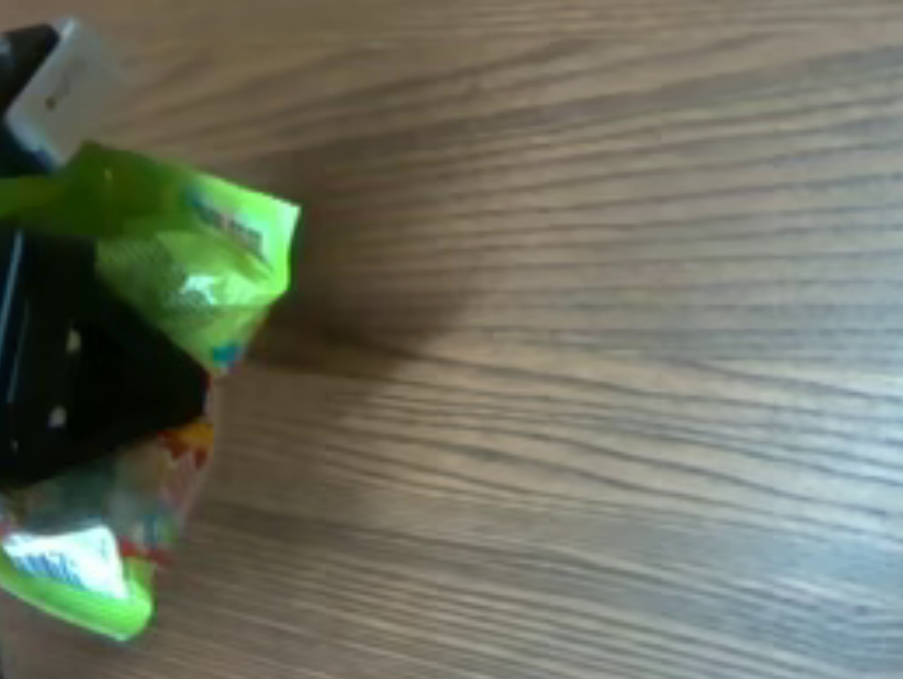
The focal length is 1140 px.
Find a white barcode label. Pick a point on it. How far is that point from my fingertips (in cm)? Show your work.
Where the fingertips would meet: at (536, 632), depth ≈ 9.5 cm
White barcode label: at (71, 558), depth ≈ 30.9 cm
Ahead = object depth - fingertip depth = 30.9 - 9.5 = 21.4 cm
Right of the fingertips ≈ -12.8 cm
Down from the fingertips ≈ 5.9 cm
Distance = sqrt(ahead^2 + right^2 + down^2) = sqrt(21.4^2 + (-12.8)^2 + 5.9^2) = 25.6 cm
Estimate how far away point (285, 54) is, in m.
0.50
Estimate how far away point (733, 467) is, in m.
0.38
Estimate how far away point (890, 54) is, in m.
0.39
